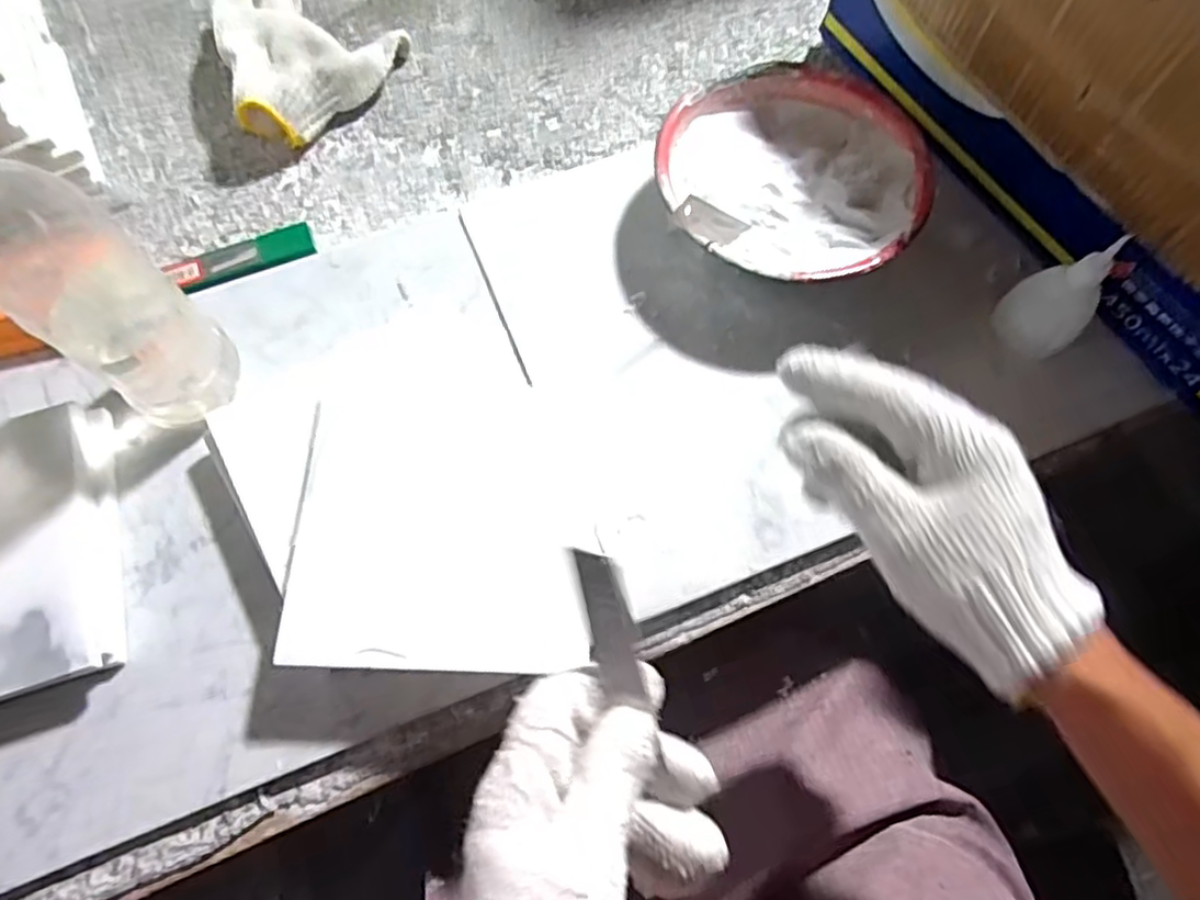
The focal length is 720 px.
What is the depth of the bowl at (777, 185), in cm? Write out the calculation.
Edge pixels: (653, 172), (932, 172)
Physical span ~ 18.4 cm
Span in the image = 932 - 653 = 279 px
Depth = focal length * physical span / span in the image = 720 * 18.4 / 279 = 47.5 cm
